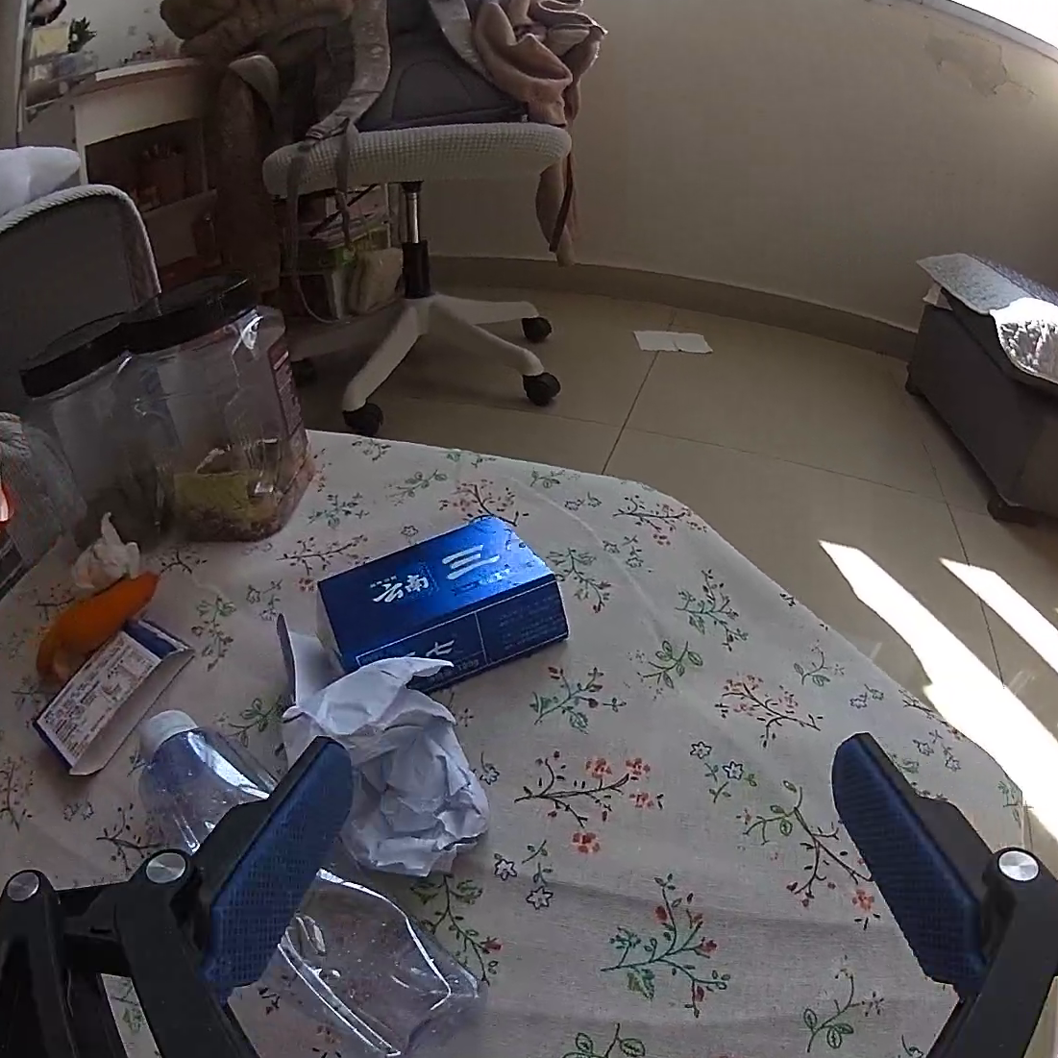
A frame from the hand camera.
(1) Would you say the blue box seen at x=470, y=599 is narrower than 6 in? Reply YES or NO.
Solution: YES
(2) How must the blue box seen at x=470, y=599 translate in the camera frame (left/right, up/down, forward/back) to arrive where the white paper seen at x=422, y=802 is? I need it in inches. A rough figure will do. Count right and up and forward as positive.
Solution: [0, -3, -2]
